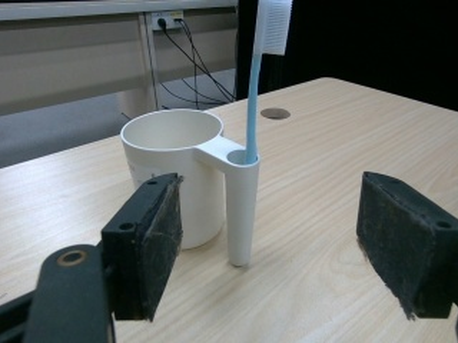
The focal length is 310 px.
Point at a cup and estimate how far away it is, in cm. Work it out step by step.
Location: (179, 135)
Opposite edges: (151, 113), (251, 244)
Size in pixels = √((251 - 151)² + (244 - 113)²) = 165 px
Physical size ≈ 13.4 cm
Depth = focal length · physical size / size in pixels = 310 · 13.4 / 165 = 25.2 cm
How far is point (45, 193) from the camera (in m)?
0.324
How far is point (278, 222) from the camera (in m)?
0.290
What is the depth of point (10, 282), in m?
0.231
